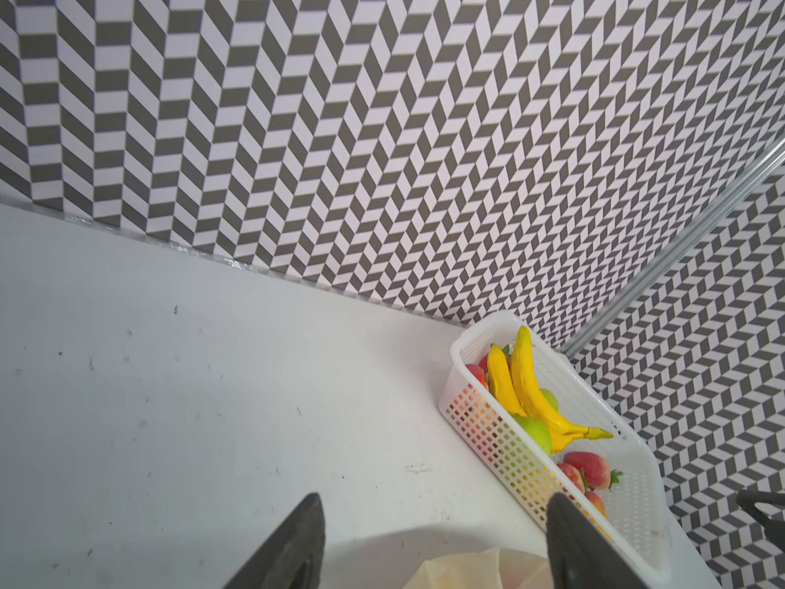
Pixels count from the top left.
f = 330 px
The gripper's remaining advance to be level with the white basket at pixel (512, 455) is 24 cm.
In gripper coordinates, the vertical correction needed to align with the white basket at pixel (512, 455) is 24 cm down.
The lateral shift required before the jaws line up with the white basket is 11 cm right.
